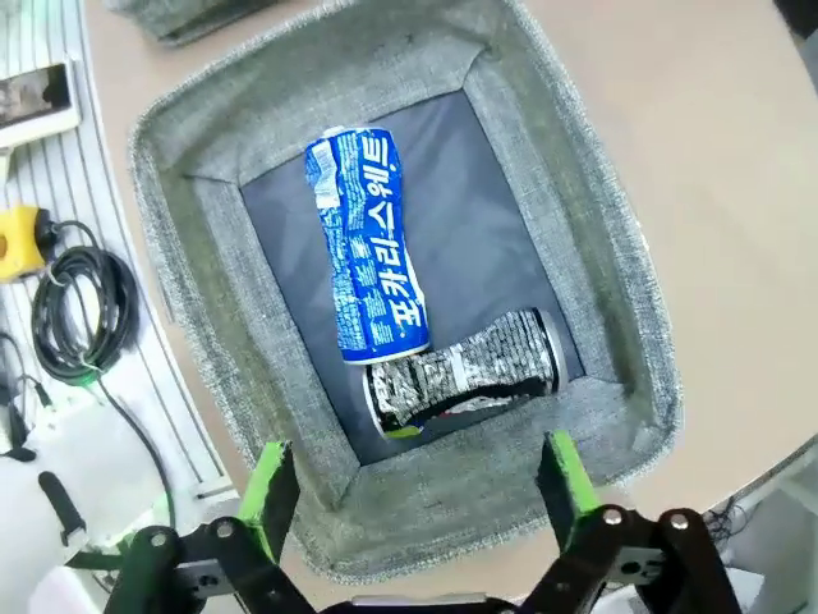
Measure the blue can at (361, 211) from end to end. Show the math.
Physical size: about 12.9 cm
Opposite edges: (345, 129), (390, 359)
Size in the image = sqrt((390 - 345)^2 + (359 - 129)^2) = 234 px
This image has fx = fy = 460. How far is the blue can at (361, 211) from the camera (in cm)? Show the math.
Depth = focal length * physical size / size in the image = 460 * 12.9 / 234 = 25.4 cm
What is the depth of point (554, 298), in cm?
28.2
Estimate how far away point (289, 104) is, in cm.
26.3
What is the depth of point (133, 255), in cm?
43.4
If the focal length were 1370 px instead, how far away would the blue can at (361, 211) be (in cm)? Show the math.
Depth = focal length * physical size / size in the image = 1370 * 12.9 / 234 = 75.5 cm
